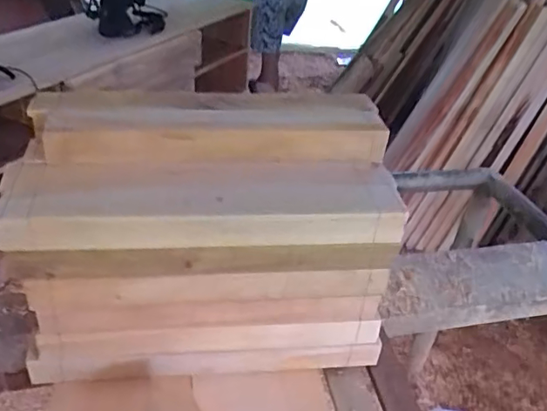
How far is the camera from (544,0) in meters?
1.910

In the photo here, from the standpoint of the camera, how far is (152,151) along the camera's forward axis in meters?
0.553

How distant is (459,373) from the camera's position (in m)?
1.688

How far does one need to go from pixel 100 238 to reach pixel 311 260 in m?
0.208

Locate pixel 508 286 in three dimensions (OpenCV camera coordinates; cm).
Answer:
(35.9, 12.4, 83.9)

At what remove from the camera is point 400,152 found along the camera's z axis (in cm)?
252.8

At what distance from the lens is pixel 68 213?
488 mm

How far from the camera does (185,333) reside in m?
0.599

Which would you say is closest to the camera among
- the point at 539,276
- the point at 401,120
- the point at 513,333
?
the point at 539,276

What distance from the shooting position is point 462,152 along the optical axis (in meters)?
2.197

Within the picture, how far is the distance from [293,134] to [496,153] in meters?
1.798

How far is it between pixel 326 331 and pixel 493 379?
128.6 centimetres

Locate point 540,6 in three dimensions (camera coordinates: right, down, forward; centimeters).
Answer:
(92.6, -69.0, 190.5)

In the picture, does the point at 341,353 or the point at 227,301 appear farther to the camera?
the point at 341,353

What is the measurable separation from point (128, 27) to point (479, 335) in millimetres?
1535

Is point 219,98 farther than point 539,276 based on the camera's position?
No

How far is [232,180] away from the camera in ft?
1.829

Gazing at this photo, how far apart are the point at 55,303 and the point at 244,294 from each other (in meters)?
0.189

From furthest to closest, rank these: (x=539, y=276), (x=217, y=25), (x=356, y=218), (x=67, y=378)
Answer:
1. (x=217, y=25)
2. (x=539, y=276)
3. (x=67, y=378)
4. (x=356, y=218)

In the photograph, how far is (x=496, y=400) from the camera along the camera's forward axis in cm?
165.6

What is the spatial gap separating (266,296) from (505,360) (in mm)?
1398

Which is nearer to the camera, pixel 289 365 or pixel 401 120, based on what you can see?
pixel 289 365

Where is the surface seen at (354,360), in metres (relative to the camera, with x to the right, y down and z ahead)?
(0.098, 0.187, 0.661)
